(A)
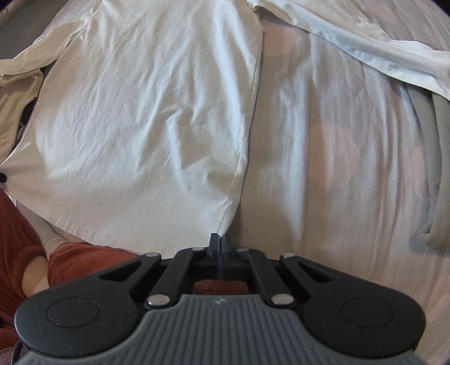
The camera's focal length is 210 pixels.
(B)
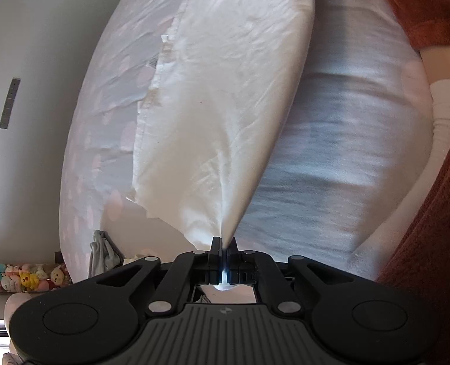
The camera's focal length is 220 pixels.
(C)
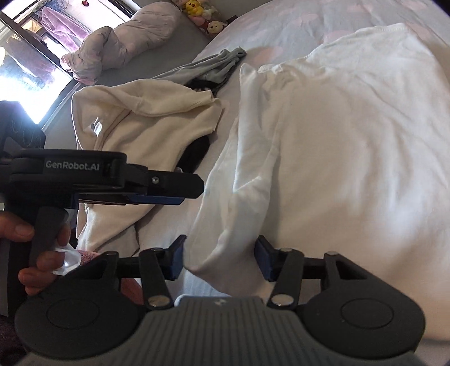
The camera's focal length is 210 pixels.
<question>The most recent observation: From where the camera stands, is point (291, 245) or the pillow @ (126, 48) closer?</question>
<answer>point (291, 245)</answer>
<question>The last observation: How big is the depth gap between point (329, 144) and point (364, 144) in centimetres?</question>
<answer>2.4</answer>
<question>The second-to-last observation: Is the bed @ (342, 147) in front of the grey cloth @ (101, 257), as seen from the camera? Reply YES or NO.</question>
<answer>YES.</answer>
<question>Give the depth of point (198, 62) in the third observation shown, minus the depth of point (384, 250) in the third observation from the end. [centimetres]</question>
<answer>23.3</answer>
